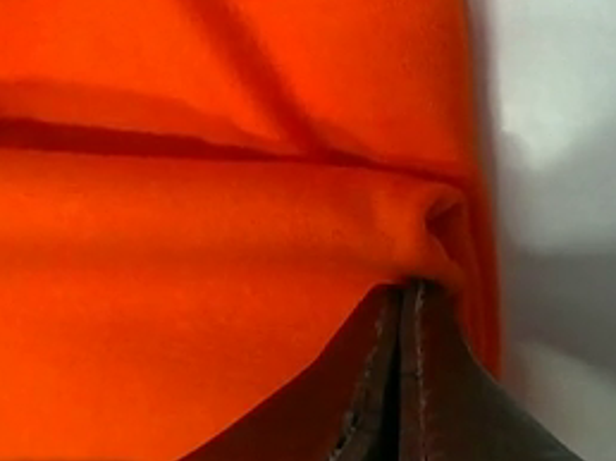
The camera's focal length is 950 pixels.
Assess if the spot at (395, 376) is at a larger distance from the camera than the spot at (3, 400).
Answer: no
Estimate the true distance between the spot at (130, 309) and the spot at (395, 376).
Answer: 3 inches
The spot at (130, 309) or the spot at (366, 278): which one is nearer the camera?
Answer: the spot at (366, 278)
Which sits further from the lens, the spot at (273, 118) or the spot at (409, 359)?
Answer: the spot at (273, 118)
